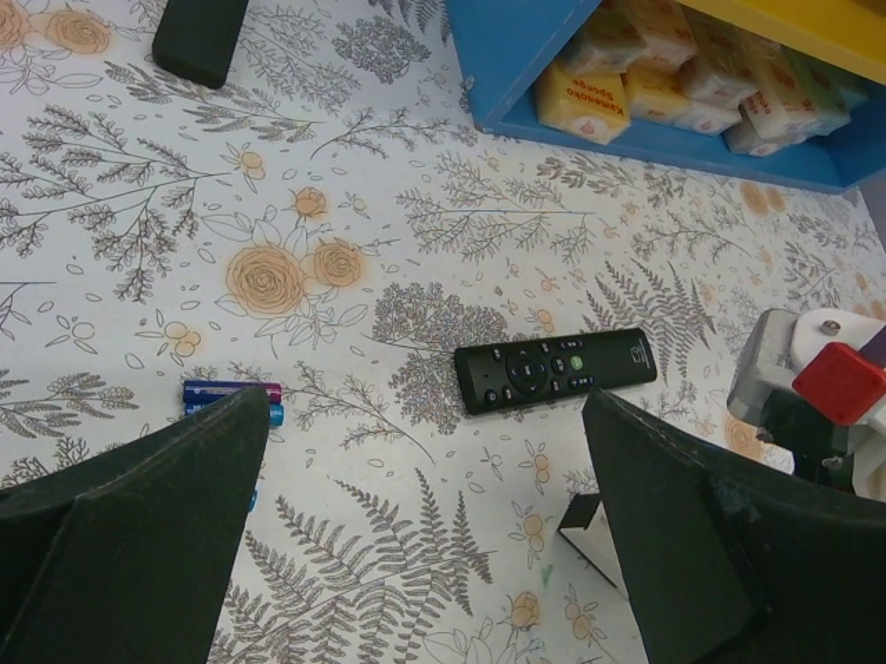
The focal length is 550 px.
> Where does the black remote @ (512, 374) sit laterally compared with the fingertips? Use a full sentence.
The sideways correction needed to align the end effector with the black remote @ (512, 374) is 4.7 cm right.
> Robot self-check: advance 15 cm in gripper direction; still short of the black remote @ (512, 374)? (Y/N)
N
